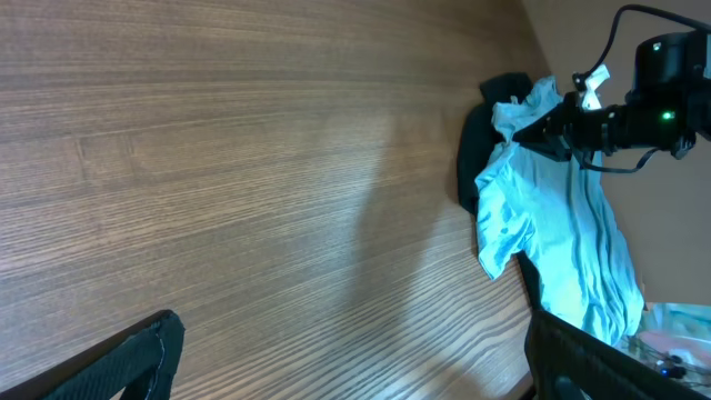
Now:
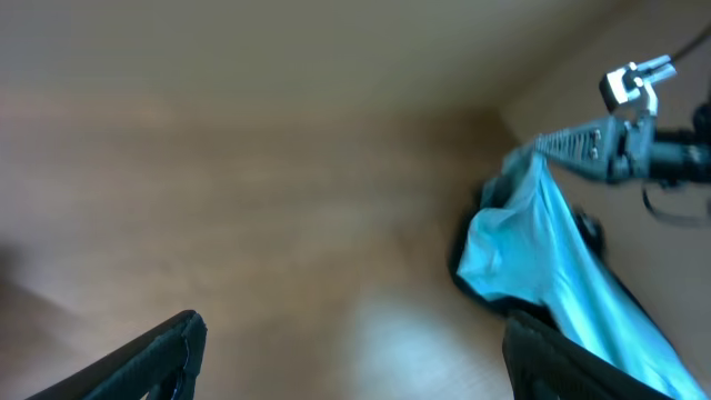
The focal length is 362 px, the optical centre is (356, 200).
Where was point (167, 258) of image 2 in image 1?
[93, 134]
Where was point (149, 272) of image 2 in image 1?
[66, 153]
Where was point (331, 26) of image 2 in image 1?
out of view
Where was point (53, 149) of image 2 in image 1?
out of view
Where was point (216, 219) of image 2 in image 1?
[166, 86]
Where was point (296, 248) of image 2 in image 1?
[275, 138]
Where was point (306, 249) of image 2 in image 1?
[288, 140]
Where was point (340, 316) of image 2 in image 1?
[327, 226]
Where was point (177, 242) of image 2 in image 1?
[108, 113]
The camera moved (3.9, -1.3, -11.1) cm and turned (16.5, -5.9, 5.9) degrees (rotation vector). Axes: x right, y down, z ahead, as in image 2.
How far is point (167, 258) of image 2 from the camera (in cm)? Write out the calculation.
Same point in image 1: (93, 134)
Lens distortion: small
With the camera's turn undone = (93, 134) rotated by (-16.5, 5.9, -5.9) degrees = (146, 264)
Disparity in x = 146 - 167 = -21 px
Pixels from centre = 146 - 356 = -210 px
Depth = (focal length × move right - pixels from centre × move ahead) / disparity = (362 × 3.9 - (-210) × (-11.1)) / (-21) = (1411.8 - 2331) / (-21) = -919.2 / (-21) = 43.8 cm
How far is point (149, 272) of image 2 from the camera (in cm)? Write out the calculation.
Same point in image 1: (66, 153)
Lens distortion: small
With the camera's turn undone = (66, 153) rotated by (-16.5, 5.9, -5.9) degrees = (121, 284)
Disparity in x = 121 - 149 = -28 px
Pixels from centre = 121 - 356 = -235 px
Depth = (focal length × move right - pixels from centre × move ahead) / disparity = (362 × 3.9 - (-235) × (-11.1)) / (-28) = (1411.8 - 2608.5) / (-28) = -1196.7 / (-28) = 42.7 cm
